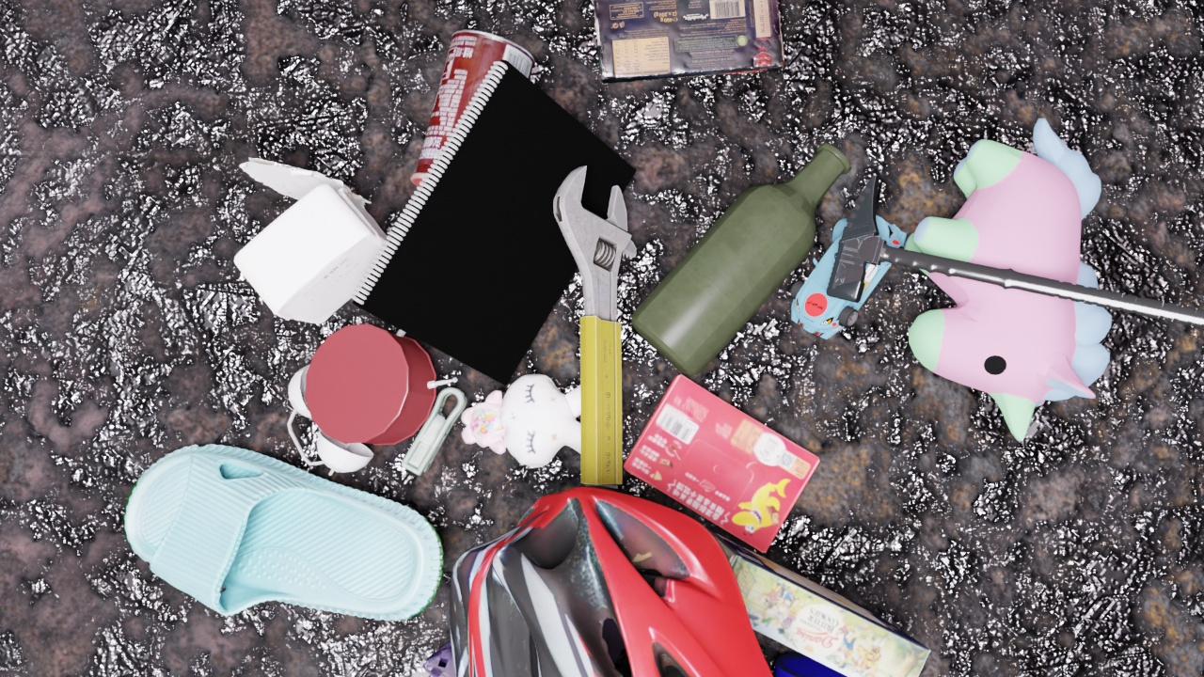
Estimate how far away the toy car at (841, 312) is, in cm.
68.3
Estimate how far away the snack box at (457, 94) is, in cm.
68.5
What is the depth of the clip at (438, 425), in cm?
69.7
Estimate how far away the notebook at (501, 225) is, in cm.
66.4
